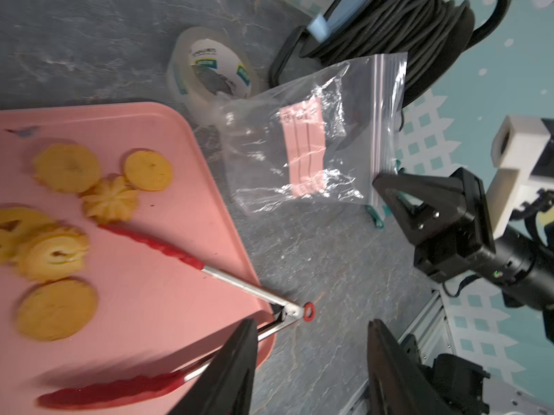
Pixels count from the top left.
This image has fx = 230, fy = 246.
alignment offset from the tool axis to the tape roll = 14 cm left, then 10 cm up
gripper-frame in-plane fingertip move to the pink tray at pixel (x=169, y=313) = 14 cm left, then 11 cm down
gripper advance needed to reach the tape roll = 30 cm
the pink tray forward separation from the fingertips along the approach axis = 10 cm
